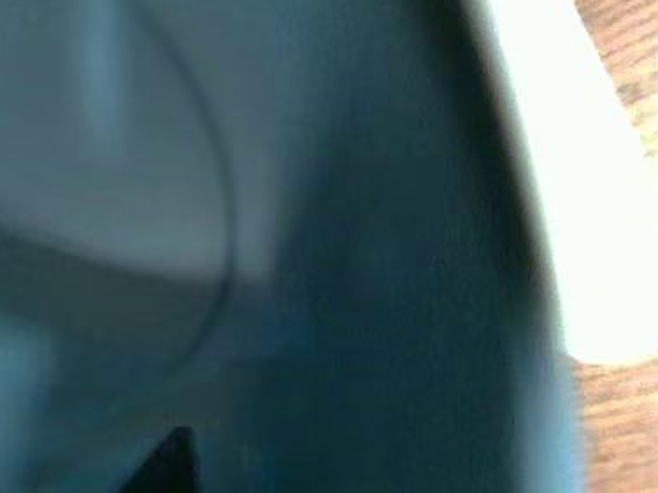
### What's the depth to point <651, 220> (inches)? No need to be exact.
3 inches

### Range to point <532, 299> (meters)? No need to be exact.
0.09 meters

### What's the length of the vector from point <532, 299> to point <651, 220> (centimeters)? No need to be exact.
2 centimeters

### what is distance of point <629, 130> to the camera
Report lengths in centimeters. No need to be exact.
8 centimeters

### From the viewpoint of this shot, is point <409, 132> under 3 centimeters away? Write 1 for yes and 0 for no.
0

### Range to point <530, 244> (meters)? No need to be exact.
0.08 meters

